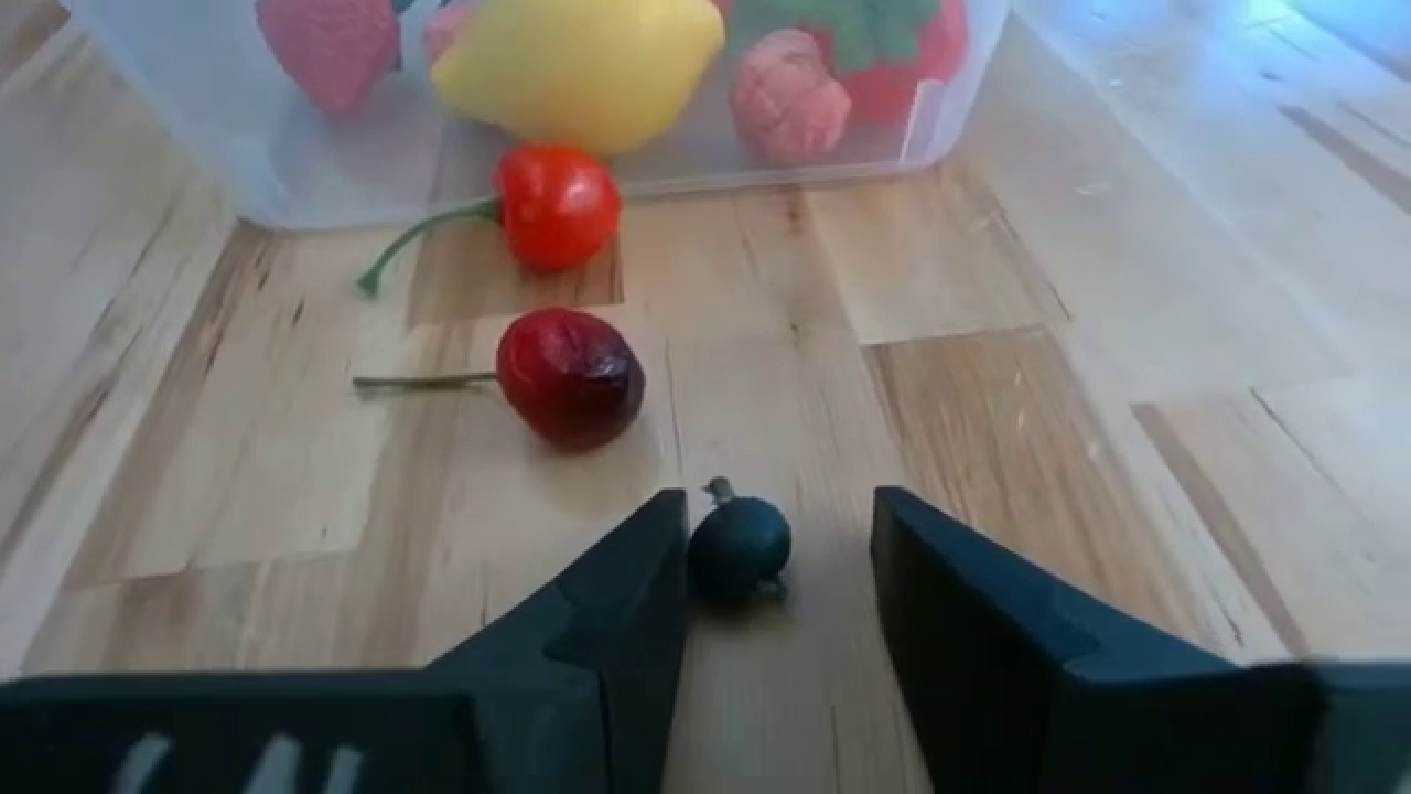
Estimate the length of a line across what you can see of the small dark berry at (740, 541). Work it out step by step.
True size ≈ 1.7 cm
Edges: (730, 610), (748, 497)
Size in the image = √((748 - 730)² + (610 - 497)²) = 114 px
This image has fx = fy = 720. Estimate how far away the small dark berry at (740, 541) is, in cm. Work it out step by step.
Distance = focal length × true size / size in the image = 720 × 1.7 / 114 = 10.7 cm
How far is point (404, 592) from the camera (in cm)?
11.6
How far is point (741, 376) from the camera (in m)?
0.14
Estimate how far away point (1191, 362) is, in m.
0.14
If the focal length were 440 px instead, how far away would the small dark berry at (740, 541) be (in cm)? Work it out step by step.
Distance = focal length × true size / size in the image = 440 × 1.7 / 114 = 6.6 cm
